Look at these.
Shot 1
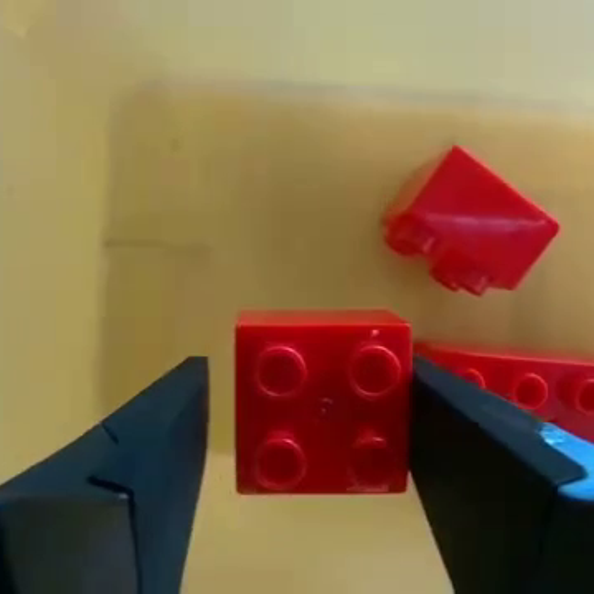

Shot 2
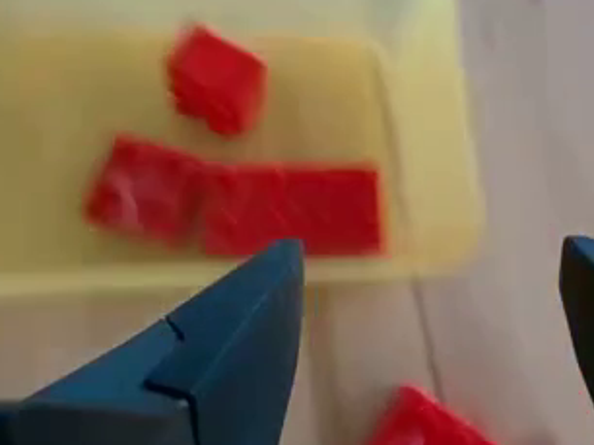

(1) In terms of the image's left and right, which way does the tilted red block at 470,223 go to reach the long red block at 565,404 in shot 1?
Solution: right
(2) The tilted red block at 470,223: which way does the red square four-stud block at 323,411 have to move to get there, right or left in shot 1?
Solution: right
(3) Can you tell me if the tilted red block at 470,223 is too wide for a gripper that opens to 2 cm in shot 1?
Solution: yes
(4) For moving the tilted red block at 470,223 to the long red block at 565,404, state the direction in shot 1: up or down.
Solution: down
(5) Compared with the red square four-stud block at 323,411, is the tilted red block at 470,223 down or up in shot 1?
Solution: up
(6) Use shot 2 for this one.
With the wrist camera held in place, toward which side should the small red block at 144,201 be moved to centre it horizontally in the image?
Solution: right
